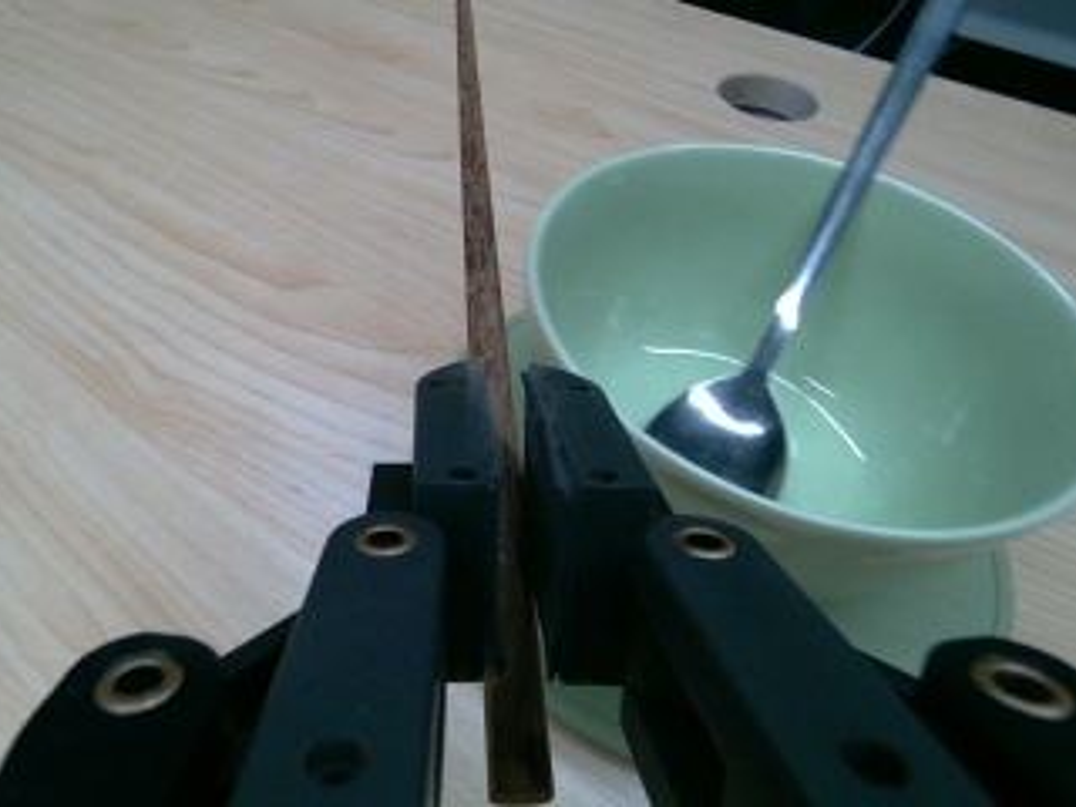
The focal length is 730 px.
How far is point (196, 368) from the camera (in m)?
0.23
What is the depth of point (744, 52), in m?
0.40
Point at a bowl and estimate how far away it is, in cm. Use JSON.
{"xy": [946, 391], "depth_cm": 18.2}
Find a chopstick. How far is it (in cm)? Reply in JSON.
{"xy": [519, 758], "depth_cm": 7.7}
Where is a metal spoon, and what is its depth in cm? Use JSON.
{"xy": [717, 425], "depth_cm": 18.1}
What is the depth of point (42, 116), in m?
0.33
